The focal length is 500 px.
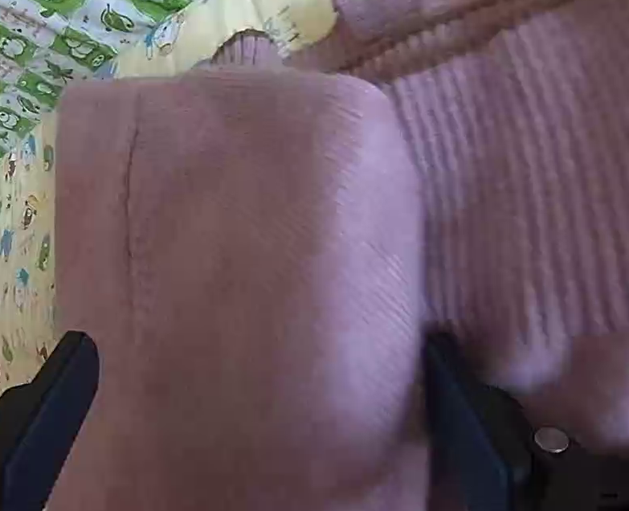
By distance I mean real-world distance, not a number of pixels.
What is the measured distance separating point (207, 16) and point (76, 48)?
0.12 meters

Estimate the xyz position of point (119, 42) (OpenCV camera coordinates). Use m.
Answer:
(-0.123, -0.135, 0.277)

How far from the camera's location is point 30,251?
13.27 inches

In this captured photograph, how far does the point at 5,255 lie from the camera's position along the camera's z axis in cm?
37.5

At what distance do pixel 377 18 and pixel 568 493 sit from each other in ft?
0.45

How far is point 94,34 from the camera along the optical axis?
26.8cm

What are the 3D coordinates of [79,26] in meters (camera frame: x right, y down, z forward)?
(-0.144, -0.142, 0.258)

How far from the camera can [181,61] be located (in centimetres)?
23.2

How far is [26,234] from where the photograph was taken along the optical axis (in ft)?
1.13

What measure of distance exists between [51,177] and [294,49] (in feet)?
0.77

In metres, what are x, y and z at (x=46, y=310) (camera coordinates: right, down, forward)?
(-0.183, 0.042, 0.305)

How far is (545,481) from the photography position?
0.07m

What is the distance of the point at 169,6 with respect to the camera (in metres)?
0.25

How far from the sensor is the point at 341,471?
0.363 ft

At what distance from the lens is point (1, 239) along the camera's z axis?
388mm
